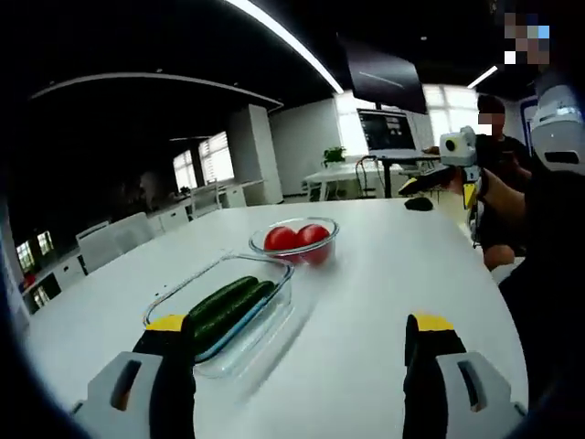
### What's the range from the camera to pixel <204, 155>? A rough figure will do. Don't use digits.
fifteen feet

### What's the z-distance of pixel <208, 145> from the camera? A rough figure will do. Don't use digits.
fifteen feet

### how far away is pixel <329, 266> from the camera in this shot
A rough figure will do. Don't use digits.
one foot

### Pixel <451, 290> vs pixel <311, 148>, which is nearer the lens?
pixel <451, 290>

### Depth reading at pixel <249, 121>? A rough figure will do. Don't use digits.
twelve feet

